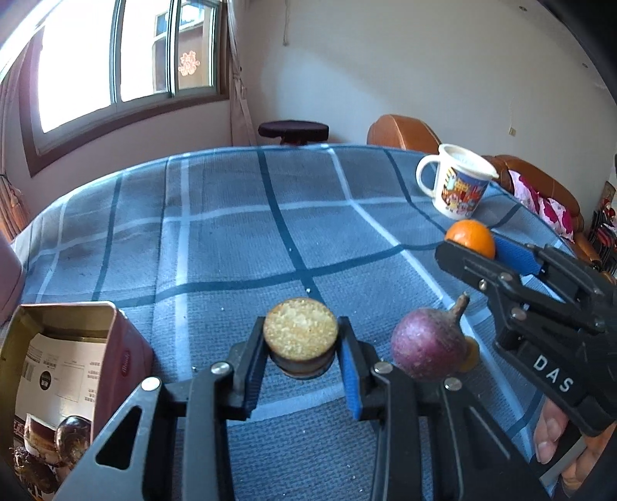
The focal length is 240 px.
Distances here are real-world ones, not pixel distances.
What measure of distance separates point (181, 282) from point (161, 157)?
57.33 inches

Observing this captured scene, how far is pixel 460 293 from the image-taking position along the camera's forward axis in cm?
18.8

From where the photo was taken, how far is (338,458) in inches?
3.73

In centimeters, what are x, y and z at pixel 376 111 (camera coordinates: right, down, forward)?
(71.3, -145.2, 181.8)

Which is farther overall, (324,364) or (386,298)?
(386,298)

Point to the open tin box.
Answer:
(73, 358)

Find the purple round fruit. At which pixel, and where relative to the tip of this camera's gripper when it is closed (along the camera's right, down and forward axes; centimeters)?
(428, 353), offset (6.9, 1.3, -2.3)

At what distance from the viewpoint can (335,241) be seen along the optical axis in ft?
0.772

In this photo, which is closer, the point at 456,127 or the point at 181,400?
the point at 181,400

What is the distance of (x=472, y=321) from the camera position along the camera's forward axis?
0.524ft

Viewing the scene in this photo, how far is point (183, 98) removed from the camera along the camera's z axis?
1.208 m

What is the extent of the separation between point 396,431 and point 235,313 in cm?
13.8

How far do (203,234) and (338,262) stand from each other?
135mm

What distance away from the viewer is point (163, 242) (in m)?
0.210

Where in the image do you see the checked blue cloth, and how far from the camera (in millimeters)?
(239, 231), 233 millimeters

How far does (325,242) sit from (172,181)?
0.671ft

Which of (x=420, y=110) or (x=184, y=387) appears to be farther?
(x=420, y=110)

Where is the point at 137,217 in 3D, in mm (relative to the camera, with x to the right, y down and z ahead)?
(-191, -54, 224)

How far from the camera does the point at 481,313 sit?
0.560 ft

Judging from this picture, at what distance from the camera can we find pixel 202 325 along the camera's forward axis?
0.497 ft
